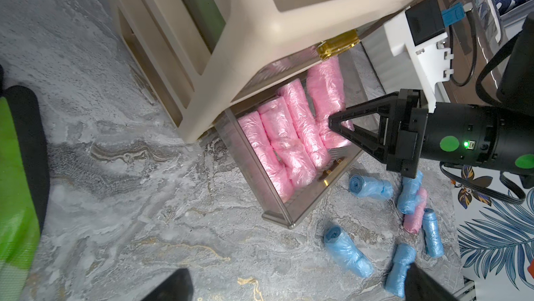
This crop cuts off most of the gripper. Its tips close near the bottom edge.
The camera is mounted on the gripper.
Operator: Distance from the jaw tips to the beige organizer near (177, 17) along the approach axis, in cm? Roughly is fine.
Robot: 11 centimetres
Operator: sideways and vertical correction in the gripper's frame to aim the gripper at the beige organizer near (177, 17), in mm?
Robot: 84 millimetres left / 97 millimetres up
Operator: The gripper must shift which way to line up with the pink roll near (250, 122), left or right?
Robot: left
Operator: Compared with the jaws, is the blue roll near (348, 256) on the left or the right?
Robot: right
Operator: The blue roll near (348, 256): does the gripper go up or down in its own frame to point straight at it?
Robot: down
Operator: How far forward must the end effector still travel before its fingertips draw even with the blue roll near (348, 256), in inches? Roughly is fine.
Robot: 8 inches
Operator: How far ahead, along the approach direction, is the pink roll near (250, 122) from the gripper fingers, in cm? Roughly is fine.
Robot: 17 centimetres
